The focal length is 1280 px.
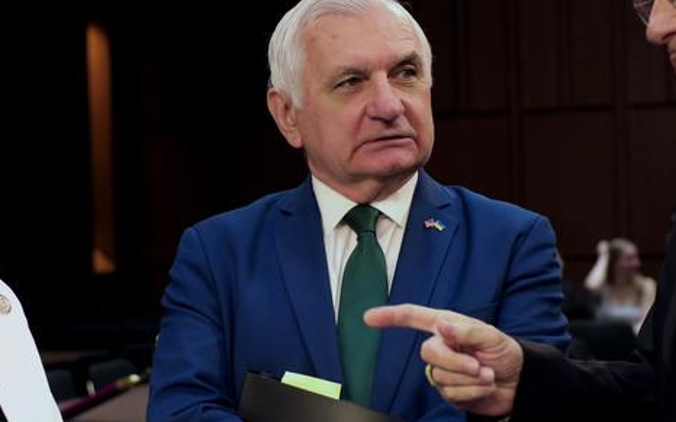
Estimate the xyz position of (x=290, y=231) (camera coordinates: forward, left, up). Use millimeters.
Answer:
(2153, 80, -34)

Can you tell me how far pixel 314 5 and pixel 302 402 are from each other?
67 centimetres

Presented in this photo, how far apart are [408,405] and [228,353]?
32 centimetres

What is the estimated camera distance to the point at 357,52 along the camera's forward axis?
83.6 inches

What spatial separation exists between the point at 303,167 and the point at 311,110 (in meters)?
12.1

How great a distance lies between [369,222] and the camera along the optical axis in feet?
7.00

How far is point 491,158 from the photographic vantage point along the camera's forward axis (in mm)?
13655

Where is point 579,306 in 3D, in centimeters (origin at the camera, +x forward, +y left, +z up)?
(978, -185, -74)

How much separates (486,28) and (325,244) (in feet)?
38.7

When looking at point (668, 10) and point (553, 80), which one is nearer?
point (668, 10)

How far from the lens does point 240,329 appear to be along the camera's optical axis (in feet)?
6.87

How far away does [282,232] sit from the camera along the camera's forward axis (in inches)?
84.9

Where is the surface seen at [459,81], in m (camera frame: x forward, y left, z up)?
(13.73, -1.30, 1.38)

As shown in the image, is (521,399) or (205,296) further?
(205,296)

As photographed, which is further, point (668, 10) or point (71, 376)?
point (71, 376)

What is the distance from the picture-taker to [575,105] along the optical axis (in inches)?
532

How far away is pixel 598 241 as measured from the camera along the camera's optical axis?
13376mm

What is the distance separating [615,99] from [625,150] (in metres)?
0.54

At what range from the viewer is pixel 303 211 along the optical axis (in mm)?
2170

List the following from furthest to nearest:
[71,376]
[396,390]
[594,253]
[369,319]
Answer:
[594,253], [71,376], [396,390], [369,319]

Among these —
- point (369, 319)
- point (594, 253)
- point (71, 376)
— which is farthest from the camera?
point (594, 253)

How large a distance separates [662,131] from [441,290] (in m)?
11.7

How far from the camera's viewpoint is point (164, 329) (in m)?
2.18
